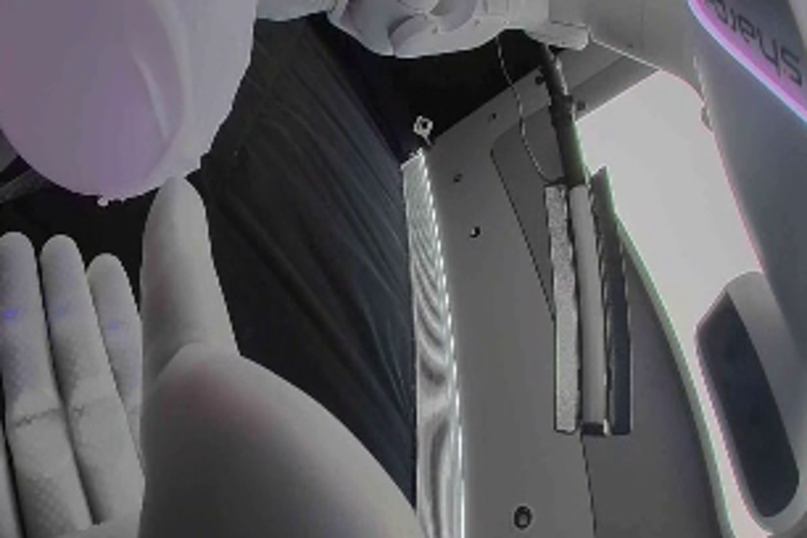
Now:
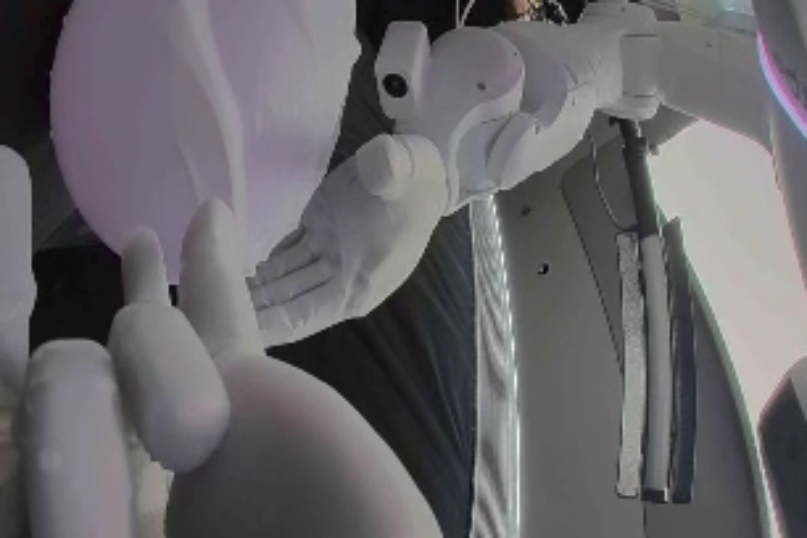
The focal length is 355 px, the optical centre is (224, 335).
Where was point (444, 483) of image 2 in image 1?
[387, 440]
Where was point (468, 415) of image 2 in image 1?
[407, 374]
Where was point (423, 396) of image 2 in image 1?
[361, 358]
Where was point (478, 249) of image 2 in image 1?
[412, 220]
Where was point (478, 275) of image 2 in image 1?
[412, 242]
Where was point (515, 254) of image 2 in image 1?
[448, 221]
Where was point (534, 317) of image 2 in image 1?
[467, 278]
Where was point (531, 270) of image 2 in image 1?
[463, 234]
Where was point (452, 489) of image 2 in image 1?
[395, 445]
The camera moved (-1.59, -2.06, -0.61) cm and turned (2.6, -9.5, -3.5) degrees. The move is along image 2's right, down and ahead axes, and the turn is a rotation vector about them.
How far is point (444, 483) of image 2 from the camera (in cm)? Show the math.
In image 1: (387, 440)
Lens distortion: too large to triangulate
Depth by eye ≈ 116.8 cm
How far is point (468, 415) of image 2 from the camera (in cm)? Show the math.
In image 1: (407, 374)
Lens distortion: too large to triangulate
Depth by eye ≈ 139.7 cm
